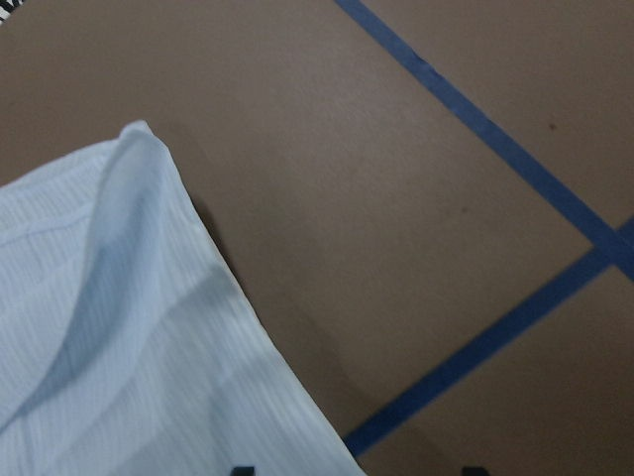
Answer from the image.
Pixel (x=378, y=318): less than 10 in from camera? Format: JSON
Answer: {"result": true}
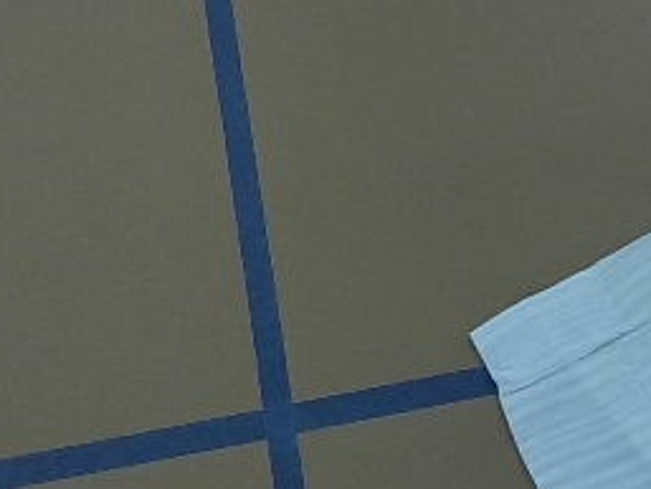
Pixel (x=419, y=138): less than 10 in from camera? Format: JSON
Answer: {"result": false}
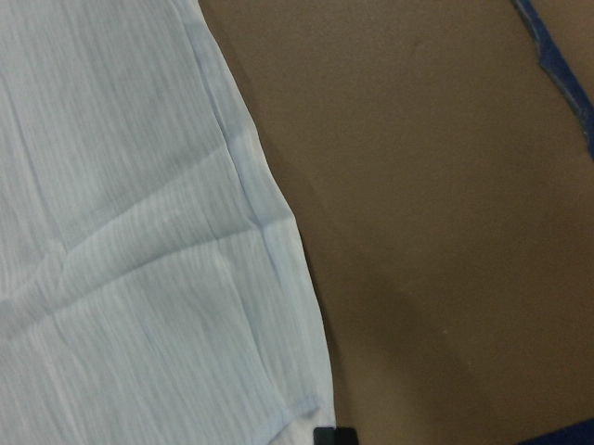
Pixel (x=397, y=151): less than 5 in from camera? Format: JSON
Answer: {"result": false}
